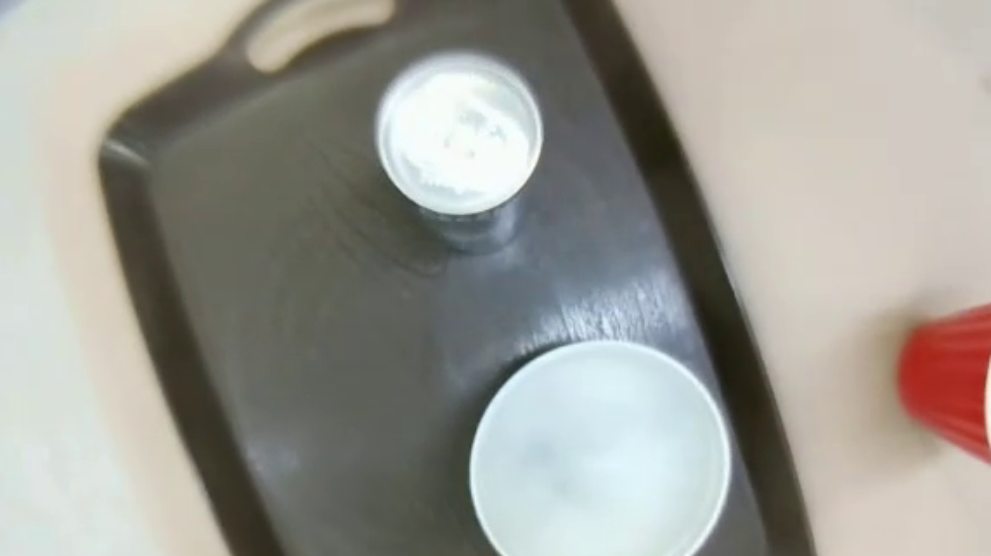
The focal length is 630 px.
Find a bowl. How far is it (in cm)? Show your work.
Position in the image: (598, 470)
Opposite edges: (470, 470), (730, 470)
Span in pixels = 730 - 470 = 260 px
True span ≈ 11.8 cm
Distance = focal length × true span / span in pixels = 630 × 11.8 / 260 = 28.6 cm
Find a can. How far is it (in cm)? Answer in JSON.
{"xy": [459, 127], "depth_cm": 18.6}
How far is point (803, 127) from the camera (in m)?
0.301
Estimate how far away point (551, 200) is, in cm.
30.4
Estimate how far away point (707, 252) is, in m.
0.287
